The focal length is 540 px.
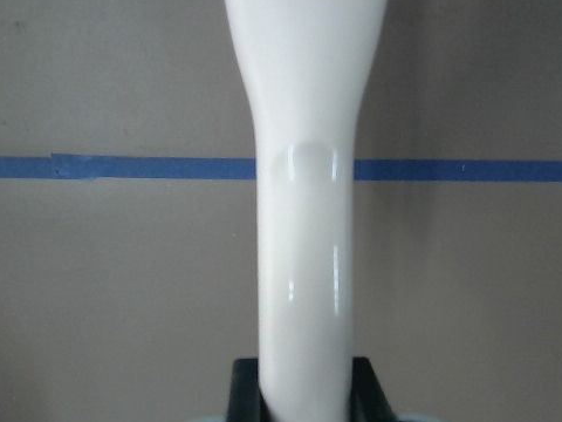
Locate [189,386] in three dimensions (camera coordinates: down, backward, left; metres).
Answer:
(0.090, -0.282, 0.047)

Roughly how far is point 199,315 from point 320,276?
142mm

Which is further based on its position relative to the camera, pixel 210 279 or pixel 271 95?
pixel 210 279

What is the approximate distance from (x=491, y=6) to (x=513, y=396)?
7.91 inches

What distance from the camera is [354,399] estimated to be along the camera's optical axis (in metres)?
0.144

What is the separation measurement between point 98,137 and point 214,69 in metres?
0.055

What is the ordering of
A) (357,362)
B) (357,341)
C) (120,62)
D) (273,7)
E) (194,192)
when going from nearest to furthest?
(273,7) → (357,362) → (120,62) → (194,192) → (357,341)

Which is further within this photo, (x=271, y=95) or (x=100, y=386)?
(x=100, y=386)

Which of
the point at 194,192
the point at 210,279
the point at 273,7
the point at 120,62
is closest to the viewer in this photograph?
the point at 273,7

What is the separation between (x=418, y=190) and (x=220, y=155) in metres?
0.086

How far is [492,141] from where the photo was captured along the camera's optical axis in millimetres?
227

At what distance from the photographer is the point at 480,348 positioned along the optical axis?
0.911 feet

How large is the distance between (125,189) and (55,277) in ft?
0.189

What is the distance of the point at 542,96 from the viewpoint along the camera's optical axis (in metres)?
0.220

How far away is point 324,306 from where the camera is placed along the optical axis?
133 mm

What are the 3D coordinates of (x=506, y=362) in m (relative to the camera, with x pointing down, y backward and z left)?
(0.077, -0.283, -0.114)

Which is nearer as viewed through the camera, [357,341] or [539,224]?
[539,224]

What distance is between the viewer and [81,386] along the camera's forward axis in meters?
0.279

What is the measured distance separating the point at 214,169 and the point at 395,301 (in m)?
0.108

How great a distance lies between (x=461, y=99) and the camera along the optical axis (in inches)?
8.61

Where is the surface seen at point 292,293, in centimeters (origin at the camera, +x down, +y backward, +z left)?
(2.0, -13.3, -0.3)

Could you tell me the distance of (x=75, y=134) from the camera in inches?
8.57

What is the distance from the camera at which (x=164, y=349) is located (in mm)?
270
